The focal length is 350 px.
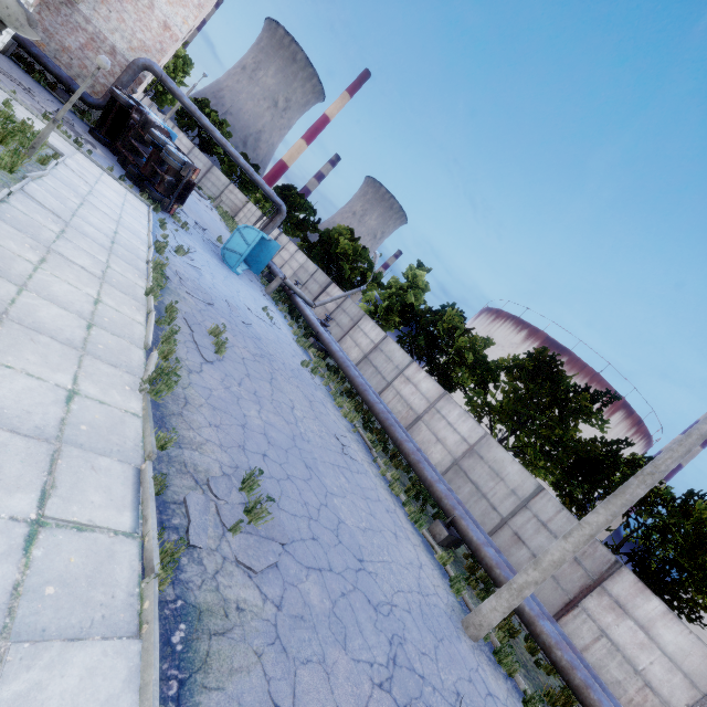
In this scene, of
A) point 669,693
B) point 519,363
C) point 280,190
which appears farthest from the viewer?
point 280,190

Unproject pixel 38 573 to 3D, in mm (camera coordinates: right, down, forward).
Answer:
(-2640, 1845, 2959)

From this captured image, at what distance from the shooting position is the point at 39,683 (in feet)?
8.13

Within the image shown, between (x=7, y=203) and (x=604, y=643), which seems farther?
(x=604, y=643)

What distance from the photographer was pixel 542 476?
15258mm

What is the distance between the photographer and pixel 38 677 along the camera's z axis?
8.18ft

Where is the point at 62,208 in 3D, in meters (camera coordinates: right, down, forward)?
(-7.31, -3.65, 8.88)

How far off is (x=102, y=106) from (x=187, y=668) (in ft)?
91.5

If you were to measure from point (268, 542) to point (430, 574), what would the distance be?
5678 millimetres

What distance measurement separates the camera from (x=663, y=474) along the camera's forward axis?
762 cm

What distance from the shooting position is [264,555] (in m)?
5.04

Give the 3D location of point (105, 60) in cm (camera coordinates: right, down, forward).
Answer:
(-653, -773, 931)

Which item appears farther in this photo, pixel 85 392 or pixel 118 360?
pixel 118 360

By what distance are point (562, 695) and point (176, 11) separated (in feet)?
116

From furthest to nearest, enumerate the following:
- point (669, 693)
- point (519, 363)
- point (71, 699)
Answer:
1. point (519, 363)
2. point (669, 693)
3. point (71, 699)

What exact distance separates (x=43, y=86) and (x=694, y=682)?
35.6 m

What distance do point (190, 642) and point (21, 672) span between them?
138 centimetres

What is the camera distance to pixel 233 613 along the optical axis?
4047 millimetres

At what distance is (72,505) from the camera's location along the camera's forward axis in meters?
3.55

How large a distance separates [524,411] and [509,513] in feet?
14.7

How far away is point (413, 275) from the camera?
101 ft

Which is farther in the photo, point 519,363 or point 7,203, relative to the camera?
point 519,363

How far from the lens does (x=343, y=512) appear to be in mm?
8031
